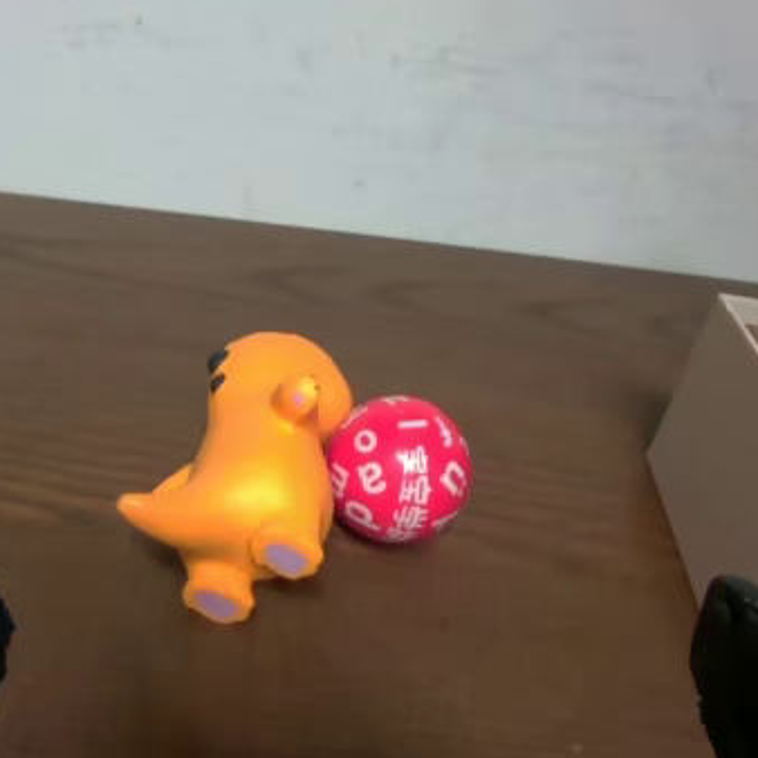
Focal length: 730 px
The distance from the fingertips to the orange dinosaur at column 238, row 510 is 16.4 centimeters.
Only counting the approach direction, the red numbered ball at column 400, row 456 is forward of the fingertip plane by 17.4 centimeters.
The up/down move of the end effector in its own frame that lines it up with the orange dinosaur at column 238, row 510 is 8.7 centimeters down.
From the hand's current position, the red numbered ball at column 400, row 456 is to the right.
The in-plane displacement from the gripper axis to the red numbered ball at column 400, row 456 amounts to 2.5 centimeters right and 9.1 centimeters down.
